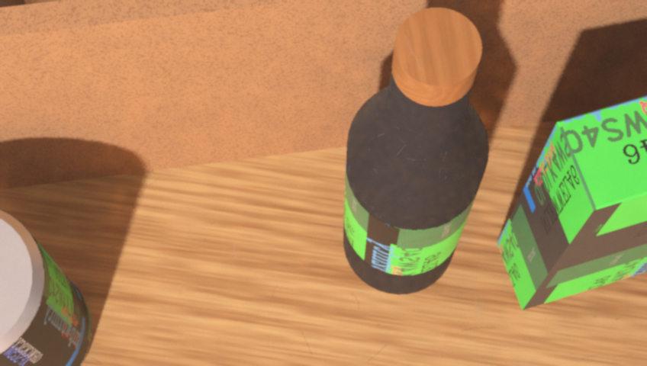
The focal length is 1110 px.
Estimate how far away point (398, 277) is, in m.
0.554
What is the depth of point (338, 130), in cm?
59.2
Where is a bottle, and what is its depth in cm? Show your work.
Location: (416, 157)
Edges: (346, 147), (488, 154)
Span in the image = sqrt((488 - 346)^2 + (154 - 147)^2) = 142 px
Actual span: about 5.9 cm
Distance = focal length * actual span / span in the image = 1110 * 5.9 / 142 = 46.1 cm
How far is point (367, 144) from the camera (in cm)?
44.7
